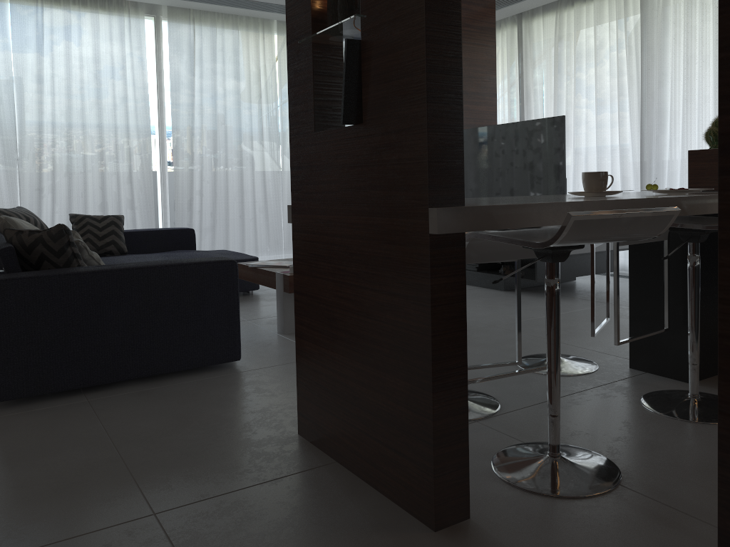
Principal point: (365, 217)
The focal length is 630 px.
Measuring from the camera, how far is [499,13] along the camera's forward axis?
6.40 meters

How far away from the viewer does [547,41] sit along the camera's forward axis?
6.25 metres

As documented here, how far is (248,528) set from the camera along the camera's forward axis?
1506mm

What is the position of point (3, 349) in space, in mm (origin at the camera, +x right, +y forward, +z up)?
(-1371, 2386, -501)

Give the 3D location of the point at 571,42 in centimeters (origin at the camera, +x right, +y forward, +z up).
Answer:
(198, 603, 168)

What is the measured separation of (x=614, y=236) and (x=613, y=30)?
467cm

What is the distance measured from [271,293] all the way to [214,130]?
79.3 inches

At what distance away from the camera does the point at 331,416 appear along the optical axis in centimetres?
188

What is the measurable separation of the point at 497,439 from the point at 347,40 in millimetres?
1306

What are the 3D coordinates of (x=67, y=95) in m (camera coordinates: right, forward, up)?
(-2.59, 5.49, 1.07)

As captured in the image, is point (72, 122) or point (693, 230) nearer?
point (693, 230)

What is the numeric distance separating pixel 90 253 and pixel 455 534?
2140 mm

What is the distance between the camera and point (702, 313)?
8.32ft

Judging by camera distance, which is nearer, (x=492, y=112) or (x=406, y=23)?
(x=406, y=23)

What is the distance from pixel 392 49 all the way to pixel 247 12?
5.02m

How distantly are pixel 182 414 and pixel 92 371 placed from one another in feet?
1.72

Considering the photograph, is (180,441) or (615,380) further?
(615,380)

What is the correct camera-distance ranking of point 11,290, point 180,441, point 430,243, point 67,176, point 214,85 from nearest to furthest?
point 430,243
point 180,441
point 11,290
point 67,176
point 214,85

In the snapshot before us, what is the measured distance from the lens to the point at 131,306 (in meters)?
2.63

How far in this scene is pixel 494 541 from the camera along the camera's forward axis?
1.43 metres

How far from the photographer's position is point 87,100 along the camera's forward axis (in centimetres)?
564

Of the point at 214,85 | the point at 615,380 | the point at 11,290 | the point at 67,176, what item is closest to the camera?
the point at 11,290

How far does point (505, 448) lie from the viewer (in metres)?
1.92
